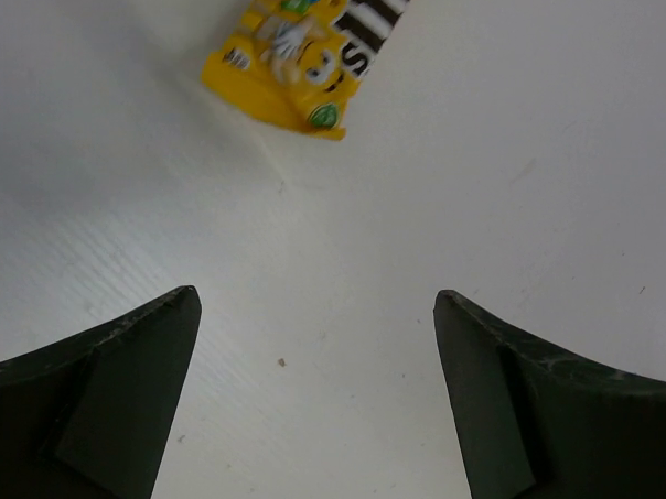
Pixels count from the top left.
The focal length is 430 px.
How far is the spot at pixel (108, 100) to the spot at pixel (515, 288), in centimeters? 30.4 centimeters.
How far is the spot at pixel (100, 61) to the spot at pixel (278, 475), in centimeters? 27.1 centimeters.
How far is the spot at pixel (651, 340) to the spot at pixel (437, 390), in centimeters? 35.1 centimeters.
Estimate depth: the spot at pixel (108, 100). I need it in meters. 0.164 meters.
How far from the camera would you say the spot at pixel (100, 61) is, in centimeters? 15.8 centimeters.
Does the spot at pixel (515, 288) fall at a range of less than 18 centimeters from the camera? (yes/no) No.
